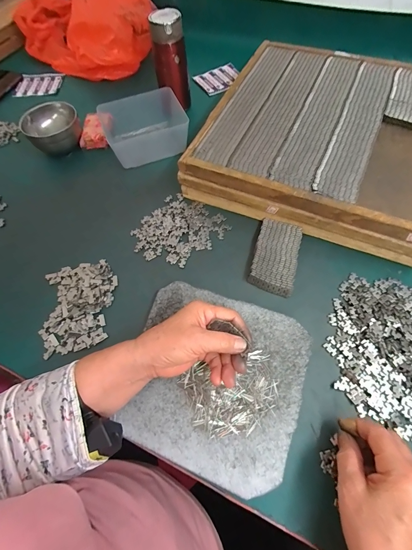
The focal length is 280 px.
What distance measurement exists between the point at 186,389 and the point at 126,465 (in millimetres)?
145

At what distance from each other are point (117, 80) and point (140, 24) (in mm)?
137

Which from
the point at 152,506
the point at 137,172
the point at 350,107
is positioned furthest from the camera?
the point at 137,172

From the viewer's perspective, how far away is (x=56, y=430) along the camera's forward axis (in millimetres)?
273

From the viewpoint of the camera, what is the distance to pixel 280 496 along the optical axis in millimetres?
290

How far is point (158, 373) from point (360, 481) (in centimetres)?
21.1

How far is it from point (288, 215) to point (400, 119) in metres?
0.264

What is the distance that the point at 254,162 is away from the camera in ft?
1.387

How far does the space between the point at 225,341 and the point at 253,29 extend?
0.795 metres

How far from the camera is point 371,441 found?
25.8 centimetres

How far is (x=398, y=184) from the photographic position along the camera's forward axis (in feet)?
1.337

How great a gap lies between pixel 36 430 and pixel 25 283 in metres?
0.333

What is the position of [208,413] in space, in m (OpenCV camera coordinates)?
(0.003, 0.162, 0.322)

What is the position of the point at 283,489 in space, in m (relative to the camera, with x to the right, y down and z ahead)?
(0.083, 0.228, 0.293)

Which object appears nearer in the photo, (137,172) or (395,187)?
(395,187)

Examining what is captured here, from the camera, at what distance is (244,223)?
18.48 inches

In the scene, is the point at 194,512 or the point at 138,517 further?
the point at 194,512

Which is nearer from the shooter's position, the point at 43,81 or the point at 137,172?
the point at 137,172

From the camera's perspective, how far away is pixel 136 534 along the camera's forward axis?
280 millimetres

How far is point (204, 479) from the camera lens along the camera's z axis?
29.6cm

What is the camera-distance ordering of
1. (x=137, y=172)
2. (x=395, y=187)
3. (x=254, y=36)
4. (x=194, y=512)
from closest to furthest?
1. (x=194, y=512)
2. (x=395, y=187)
3. (x=137, y=172)
4. (x=254, y=36)

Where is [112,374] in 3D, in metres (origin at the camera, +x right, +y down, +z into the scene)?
(-0.099, 0.106, 0.292)

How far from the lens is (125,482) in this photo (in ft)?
1.065
